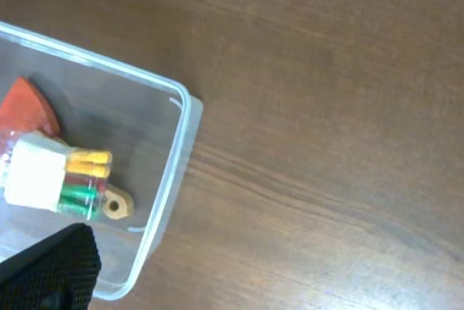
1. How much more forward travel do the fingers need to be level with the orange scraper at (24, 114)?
29.6 cm more.
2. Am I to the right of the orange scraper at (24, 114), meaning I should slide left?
yes
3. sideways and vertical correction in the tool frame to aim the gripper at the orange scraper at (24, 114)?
You'd move 27.4 cm to the left and 11.5 cm down.
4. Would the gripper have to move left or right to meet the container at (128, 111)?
Left, no doubt.
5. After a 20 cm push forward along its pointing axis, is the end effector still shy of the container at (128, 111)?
yes
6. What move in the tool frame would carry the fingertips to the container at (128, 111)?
The TCP reaches the container at (128, 111) after a tool-frame translation of 16.6 cm to the left, 11.6 cm down and 30.4 cm forward.
